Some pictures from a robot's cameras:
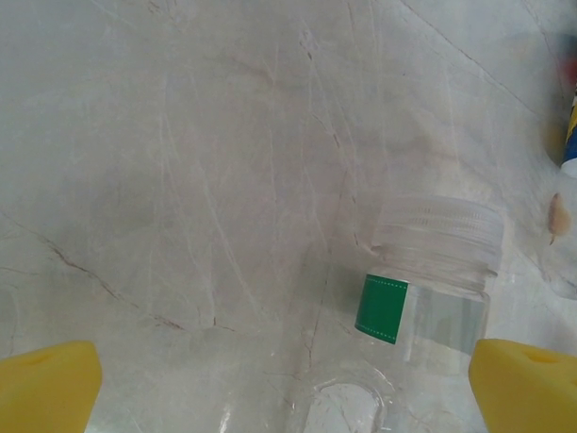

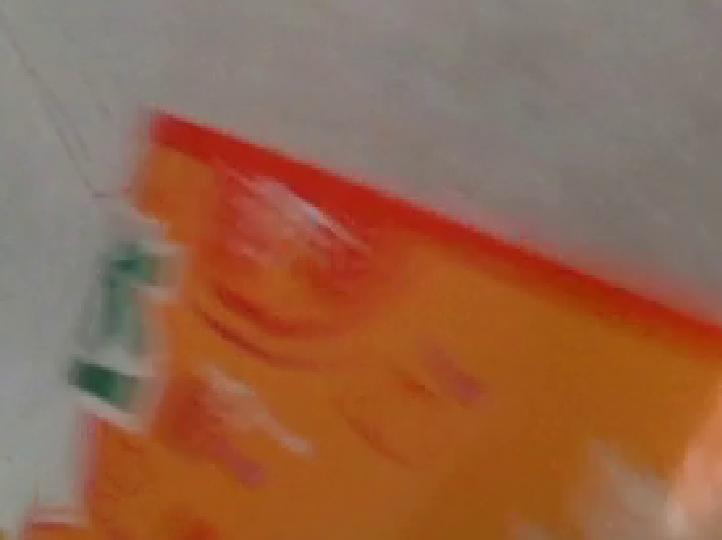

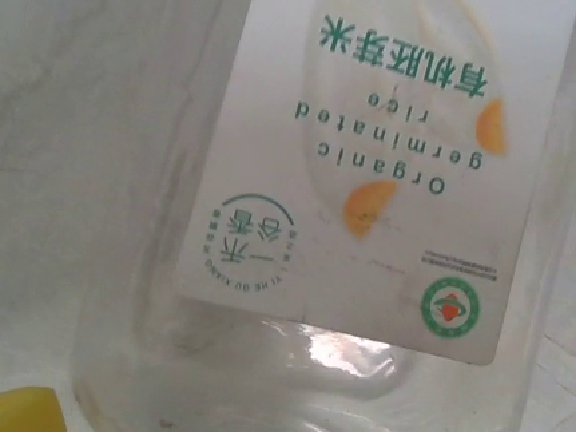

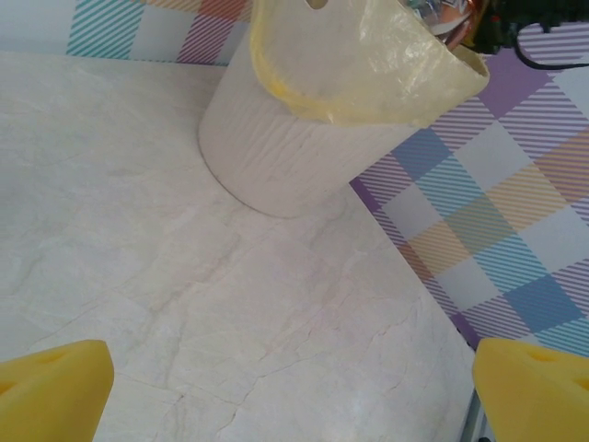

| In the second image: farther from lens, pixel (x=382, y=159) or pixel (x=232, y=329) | pixel (x=382, y=159) |
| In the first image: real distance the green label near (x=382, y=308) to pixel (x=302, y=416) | 5.8 cm |
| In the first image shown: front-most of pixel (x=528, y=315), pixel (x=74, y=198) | pixel (x=74, y=198) |
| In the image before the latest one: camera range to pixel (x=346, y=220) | 9.3 cm |
